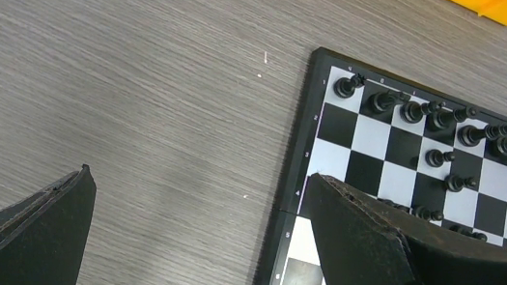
- finger-to-board at (372, 151) gap (cm): 21.1
- required lateral move for the square at (363, 173): right
